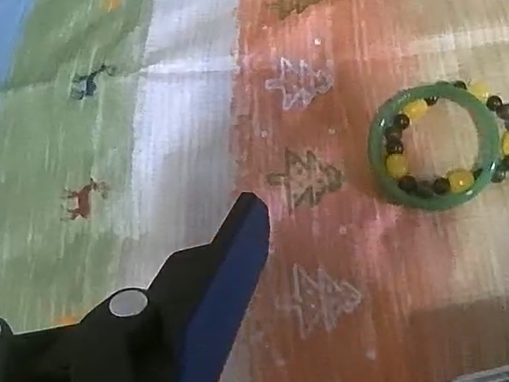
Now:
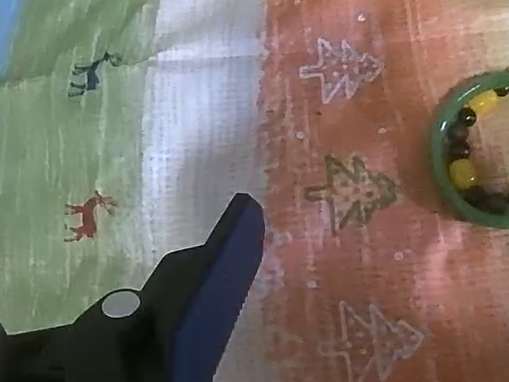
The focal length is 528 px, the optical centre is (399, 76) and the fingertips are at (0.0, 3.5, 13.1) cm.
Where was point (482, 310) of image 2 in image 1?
[413, 276]
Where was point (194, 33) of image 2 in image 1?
[179, 51]
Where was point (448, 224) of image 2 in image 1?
[384, 206]
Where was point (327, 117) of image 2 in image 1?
[287, 120]
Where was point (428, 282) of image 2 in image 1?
[366, 251]
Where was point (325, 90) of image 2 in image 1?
[286, 99]
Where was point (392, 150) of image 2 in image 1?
[339, 146]
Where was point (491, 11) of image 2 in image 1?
[424, 36]
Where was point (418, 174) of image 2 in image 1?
[360, 165]
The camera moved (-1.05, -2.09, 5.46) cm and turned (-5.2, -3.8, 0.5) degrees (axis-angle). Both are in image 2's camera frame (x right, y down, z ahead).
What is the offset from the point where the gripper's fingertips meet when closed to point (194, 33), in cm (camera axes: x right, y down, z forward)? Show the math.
Match in image 1: (179, 51)
Lens distortion: large, but it has little effect on this depth
Corrected for the turn = (179, 51) rotated by (5.2, 3.8, -0.5) degrees = (217, 6)
Parallax in y = 6 - 33 = -27 px
Pixels from centre = 6 - 76 = -70 px
Depth = (focal length * move down - pixels from centre * move ahead) / parallax = (528 * (-2.09) - (-70) * 5.46) / (-27) = (-1103.52 - (-382.2)) / (-27) = -721.32 / (-27) = 26.7 cm
Right of the camera ≈ -10.9 cm
Down from the camera ≈ -2.3 cm
From the fingertips = (right, down, depth) - fingertips = (-10.9, -2.3, 26.7) - (0.0, 3.5, 13.1) = (-10.9, -5.8, 13.6) cm
Between the fingers? no
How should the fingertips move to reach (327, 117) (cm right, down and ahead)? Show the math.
Match in image 1: (287, 120)
Lens distortion: small
Corrected for the turn = (287, 120) rotated by (5.2, 3.8, -0.5) degrees = (324, 73)
Parallax in y = 73 - 117 = -44 px
Pixels from centre = 73 - 76 = -3 px
Depth = (focal length * move down - pixels from centre * move ahead) / parallax = (528 * (-2.09) - (-3) * 5.46) / (-44) = (-1103.52 - (-16.38)) / (-44) = -1087.14 / (-44) = 24.7 cm
Right of the camera = (x - centre x) * depth / focal length = (327 - 399) * 24.7 / 528 = -3.4 cm
Down from the camera = (y - centre y) * depth / focal length = (117 - 76) * 24.7 / 528 = 1.9 cm
From the fingertips = (right, down, depth) - fingertips = (-3.4, 1.9, 24.7) - (0.0, 3.5, 13.1) = (-3.4, -1.6, 11.6) cm
Between the fingers? no
